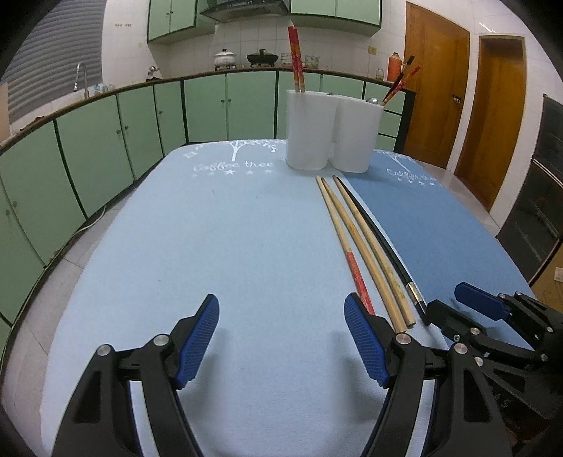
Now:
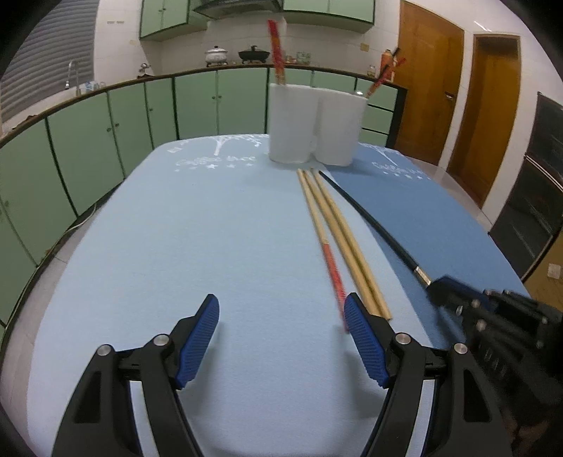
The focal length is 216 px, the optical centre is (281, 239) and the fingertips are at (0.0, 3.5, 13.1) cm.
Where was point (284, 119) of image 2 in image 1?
[303, 126]
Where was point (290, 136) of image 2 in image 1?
[308, 143]
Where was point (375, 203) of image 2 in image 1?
[391, 210]
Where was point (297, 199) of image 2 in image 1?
[316, 206]
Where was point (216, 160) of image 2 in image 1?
[234, 166]
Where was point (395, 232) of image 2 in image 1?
[407, 239]
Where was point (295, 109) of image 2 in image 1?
[313, 117]
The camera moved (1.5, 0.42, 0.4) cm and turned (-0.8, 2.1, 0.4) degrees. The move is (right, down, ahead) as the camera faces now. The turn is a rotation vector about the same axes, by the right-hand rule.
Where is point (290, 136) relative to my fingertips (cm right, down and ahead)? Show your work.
Match in image 1: (308, 143)
Lens distortion: small
Corrected for the turn = (308, 143) rotated by (0.8, -2.1, -0.4) degrees = (299, 140)
Parallax in x = 299 - 290 = 9 px, too small to triangulate
Depth ≈ 29.5 cm
Right of the camera ≈ 1.3 cm
Down from the camera ≈ -15.3 cm
Offset = (right, down, depth) - fingertips = (1.3, -15.3, 29.5) - (0.0, 3.5, 13.1) = (1.3, -18.8, 16.4) cm
Between the fingers? no
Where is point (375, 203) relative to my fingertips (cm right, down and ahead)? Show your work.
Match in image 1: (391, 210)
Lens distortion: too large to triangulate
Depth ≈ 25.6 cm
Right of the camera ≈ 12.1 cm
Down from the camera ≈ -4.6 cm
Offset = (right, down, depth) - fingertips = (12.1, -4.6, 25.6) - (0.0, 3.5, 13.1) = (12.1, -8.1, 12.5) cm
Between the fingers? no
